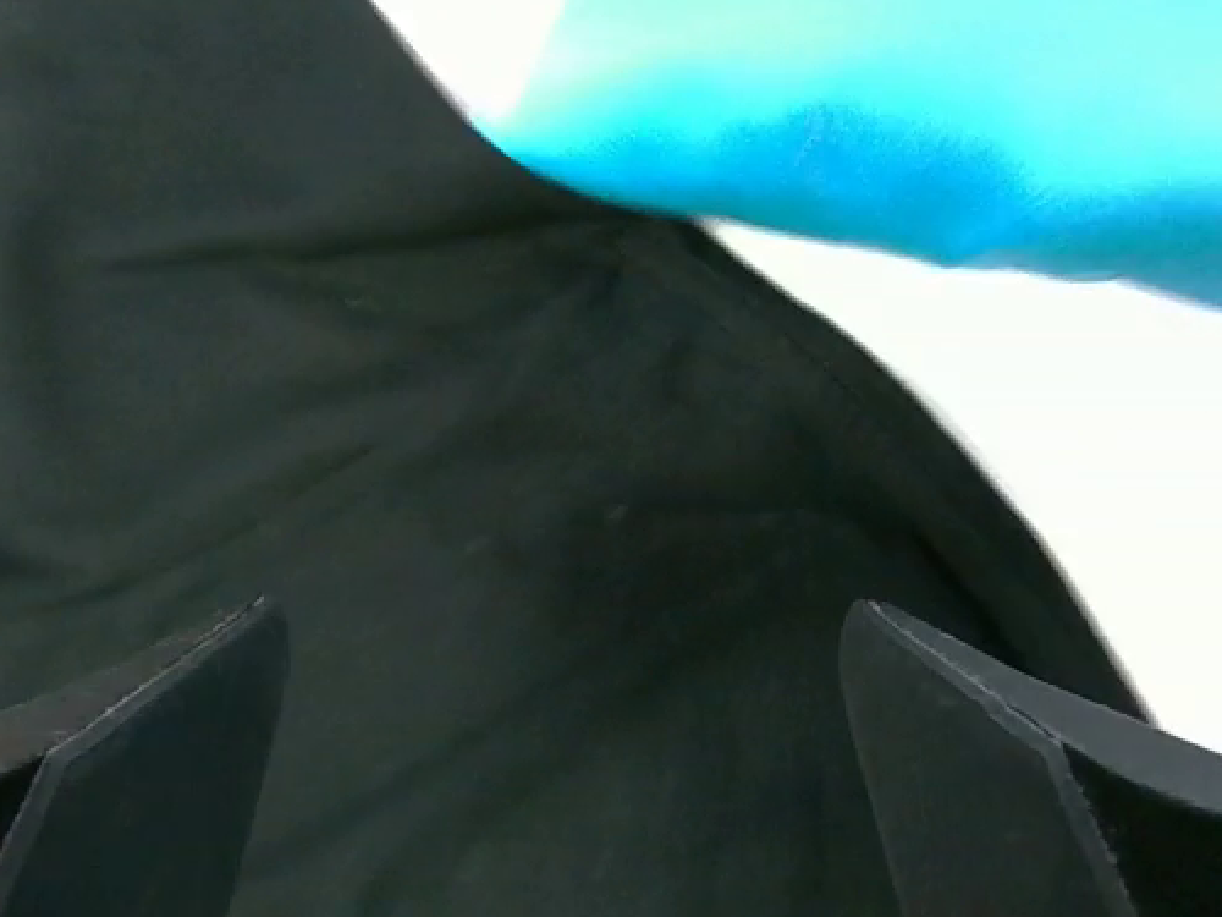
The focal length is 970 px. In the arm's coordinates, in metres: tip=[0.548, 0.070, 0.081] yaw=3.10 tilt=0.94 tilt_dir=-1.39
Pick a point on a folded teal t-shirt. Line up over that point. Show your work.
Folded teal t-shirt: at (961, 72)
Where the gripper would land: (638, 582)
Error right in the image ≈ 0.063 m
Error up in the image ≈ 0.089 m
Image right, in the arm's axes = (cos(yaw), sin(yaw)) = (cos(3.10), sin(3.10)) = (-0.999, 0.042)
Image up, in the arm's axes = (-sin(yaw), cos(yaw)) = (-0.042, -0.999)
Move = error right × image right + error up × image up = 0.063 × (-0.999, 0.042) + 0.089 × (-0.042, -0.999) = (-0.067, -0.086) m
New position = tip + move = (0.548, 0.070) + (-0.067, -0.086) = (0.481, -0.016) m
Distance to move = √((-0.067)² + (-0.086)²) = 0.109 m
Lined up before the move (within 0.02 m)? 0.109 ≥ 0.02, so no
